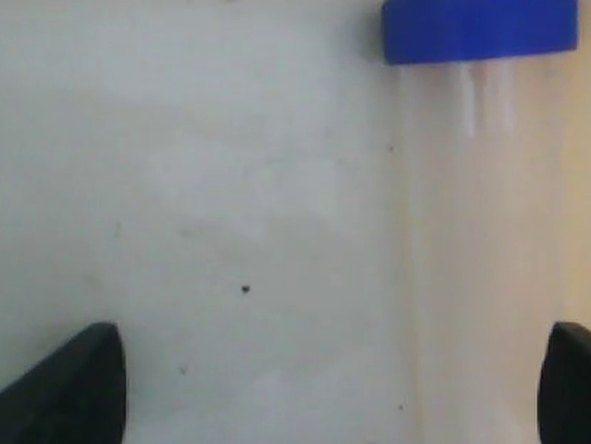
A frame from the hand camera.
Estimate depth: the spot at pixel (152, 302). A rough figure will do. Spell it out.

One hundred thirty-four millimetres

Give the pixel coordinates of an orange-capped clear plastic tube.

Not in frame

Quick one: depth of the blue-capped tube? A rough figure will do. Spell it out.

One hundred forty-six millimetres

How much distance lies between the spot at pixel (374, 321) and the spot at pixel (379, 102), point to point? A rough figure will do. Spell it out.

Forty-five millimetres

